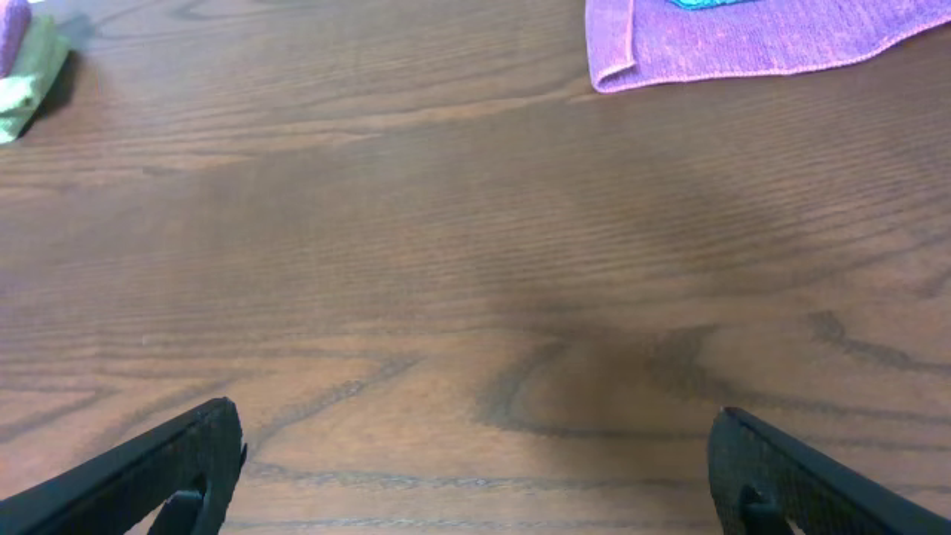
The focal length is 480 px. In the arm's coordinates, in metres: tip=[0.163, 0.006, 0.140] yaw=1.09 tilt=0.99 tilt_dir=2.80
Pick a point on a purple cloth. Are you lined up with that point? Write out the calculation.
Purple cloth: at (659, 43)
Where the gripper would land, going straight down: (538, 509)
Gap right in the image: about 0.108 m
Gap up in the image: about 0.302 m
Image right, in the arm's axes = (cos(yaw), sin(yaw)) = (cos(1.09), sin(1.09)) = (0.462, 0.887)
Image up, in the arm's axes = (-sin(yaw), cos(yaw)) = (-0.887, 0.462)
Move = gap right * image right + gap up * image up = 0.108 * (0.462, 0.887) + 0.302 * (-0.887, 0.462) = (-0.218, 0.235) m
Target = tip + move = (0.163, 0.006) + (-0.218, 0.235) = (-0.055, 0.241) m
Distance to move = sqrt((-0.218)^2 + 0.235^2) = 0.321 m
Lined up (within 0.02 m)? 0.321 >= 0.02, so no
